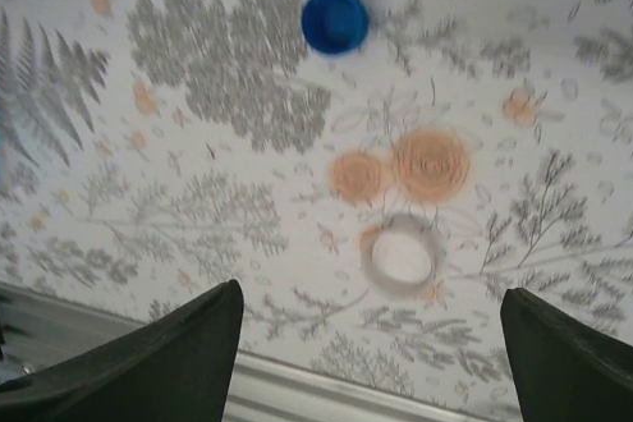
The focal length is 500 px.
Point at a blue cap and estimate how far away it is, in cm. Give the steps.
Pixel: (335, 19)
Edge pixels: (301, 20), (368, 20)
Size in pixels = 368 − 301 = 67 px
Actual size ≈ 3.3 cm
Distance from the camera = focal length × actual size / size in pixels = 500 × 3.3 / 67 = 24.6 cm
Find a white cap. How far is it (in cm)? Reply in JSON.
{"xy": [400, 253], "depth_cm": 28.1}
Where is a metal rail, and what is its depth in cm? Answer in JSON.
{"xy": [349, 417], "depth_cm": 33.8}
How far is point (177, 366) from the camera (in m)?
0.10
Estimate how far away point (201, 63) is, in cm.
28.0
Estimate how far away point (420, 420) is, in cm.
31.9
